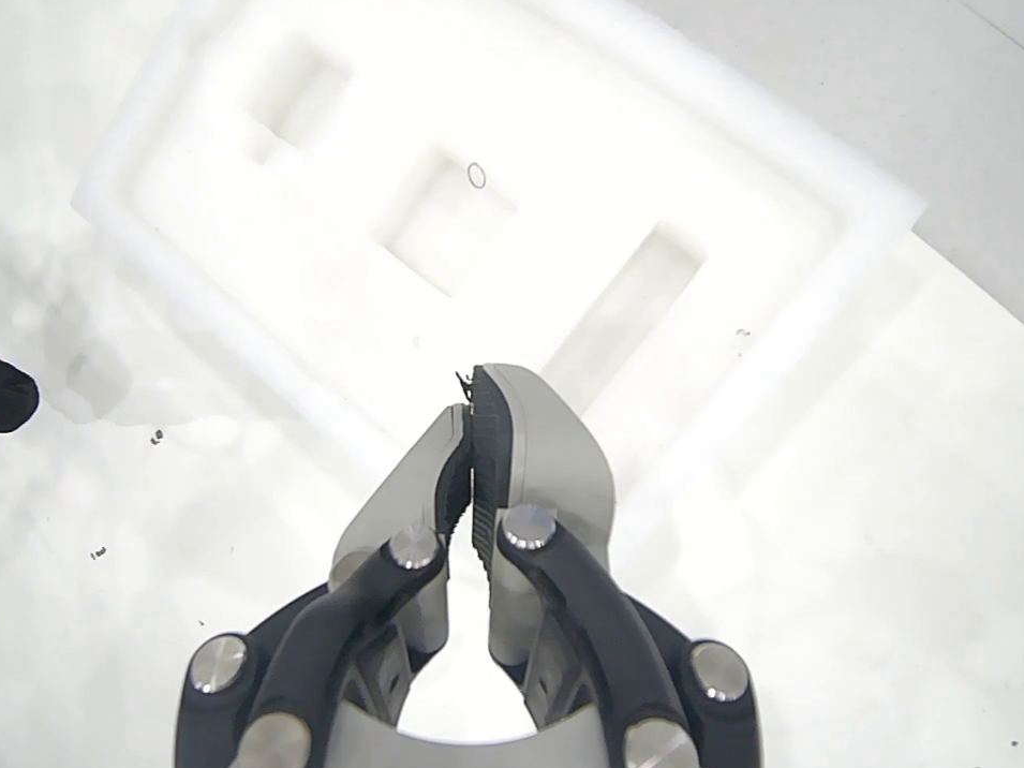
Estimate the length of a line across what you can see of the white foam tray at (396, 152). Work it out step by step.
True size: about 20.5 cm
Edges: (327, 432), (624, 4)
Size in pixels = sqrt((624 - 327)^2 + (432 - 4)^2) = 521 px
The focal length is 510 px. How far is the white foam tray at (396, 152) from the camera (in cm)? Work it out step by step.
Depth = focal length * true size / size in pixels = 510 * 20.5 / 521 = 20.1 cm
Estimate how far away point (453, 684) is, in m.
0.247
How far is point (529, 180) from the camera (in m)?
0.203
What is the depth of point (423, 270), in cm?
21.6
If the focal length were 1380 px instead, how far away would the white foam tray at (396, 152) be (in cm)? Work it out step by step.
Depth = focal length * true size / size in pixels = 1380 * 20.5 / 521 = 54.3 cm
